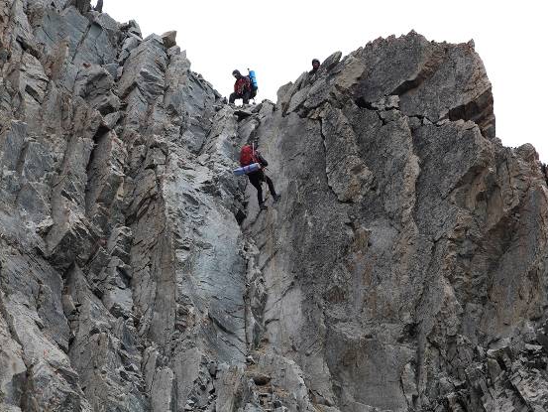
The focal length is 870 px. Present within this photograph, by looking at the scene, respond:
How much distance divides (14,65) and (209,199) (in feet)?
29.9

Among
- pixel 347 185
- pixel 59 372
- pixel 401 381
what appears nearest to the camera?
pixel 59 372

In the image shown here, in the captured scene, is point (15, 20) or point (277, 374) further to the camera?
point (15, 20)

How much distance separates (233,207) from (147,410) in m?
11.2

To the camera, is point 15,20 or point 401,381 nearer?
point 401,381

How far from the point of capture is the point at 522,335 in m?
26.8

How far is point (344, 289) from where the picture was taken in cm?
3013

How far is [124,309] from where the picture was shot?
27263mm

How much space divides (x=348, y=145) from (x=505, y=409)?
13.4m

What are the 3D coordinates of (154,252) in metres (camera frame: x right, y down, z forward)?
(-4.06, 1.58, 29.34)

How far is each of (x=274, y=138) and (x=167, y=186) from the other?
723cm

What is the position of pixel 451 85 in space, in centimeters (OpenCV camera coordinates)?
(715, -484, 3494)

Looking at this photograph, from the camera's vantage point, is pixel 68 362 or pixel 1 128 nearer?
pixel 68 362

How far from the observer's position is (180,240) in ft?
97.2

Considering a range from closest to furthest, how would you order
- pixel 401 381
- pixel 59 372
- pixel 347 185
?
pixel 59 372
pixel 401 381
pixel 347 185

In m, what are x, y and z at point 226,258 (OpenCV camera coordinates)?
(-1.67, 1.84, 30.39)

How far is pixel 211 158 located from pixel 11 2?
10.7 m

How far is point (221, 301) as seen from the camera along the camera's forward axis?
28.5m

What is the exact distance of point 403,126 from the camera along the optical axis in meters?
33.8

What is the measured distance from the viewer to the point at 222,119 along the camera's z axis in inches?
1543

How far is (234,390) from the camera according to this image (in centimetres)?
2442

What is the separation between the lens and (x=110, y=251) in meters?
29.2

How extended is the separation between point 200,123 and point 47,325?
1589cm
